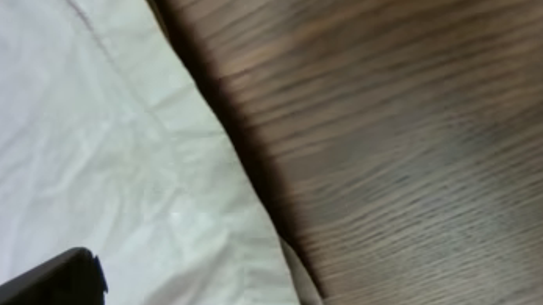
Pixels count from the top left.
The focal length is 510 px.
need to line the fingers up with the pale cloth @ <36, 143>, which way, left or right? Tell me briefly.
Left, judging by the image.

find the forward offset of the pale cloth @ <36, 143> from the fingertips along the approach axis
Tell me briefly.
14.4 cm in the pointing direction.

